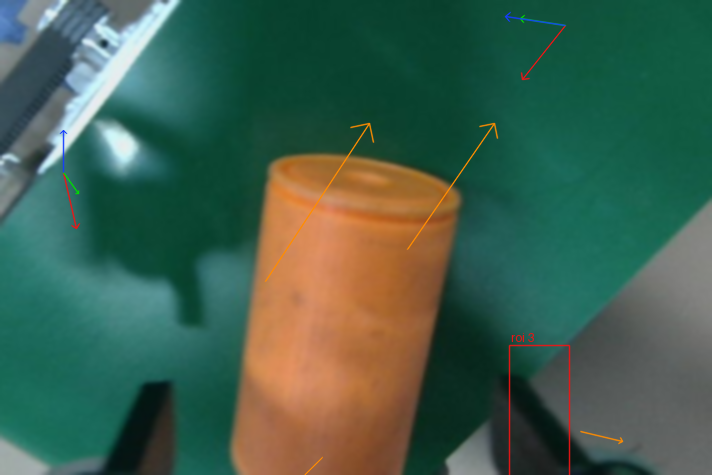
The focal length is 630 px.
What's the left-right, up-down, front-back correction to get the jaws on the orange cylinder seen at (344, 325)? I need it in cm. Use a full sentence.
In gripper coordinates, the offset from the fingertips to the orange cylinder seen at (344, 325) is 0.2 cm right, 2.5 cm up and 1.3 cm back.

